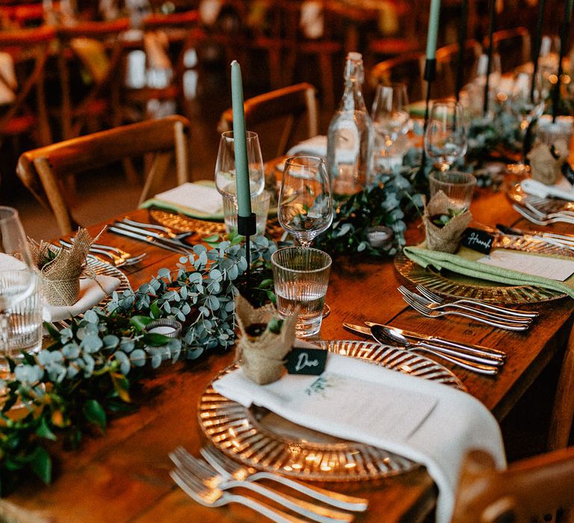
Range to the silver knife near (434, 341), in m? Tell me briefly.
Estimated at 1.49 m.

how far is it the white linen napkin near (381, 418) to the green taper candle near (240, 143)
[m] Tell me briefly.
0.41 m

distance camera the silver fork near (261, 490)
[m] Tell me briefly.
1.20 m or so.

Figure out whether the white linen napkin near (381, 418) or the glass bottle with cork near (350, 134) is nearer the camera. Answer in a sentence.
Pretty sure it's the white linen napkin.

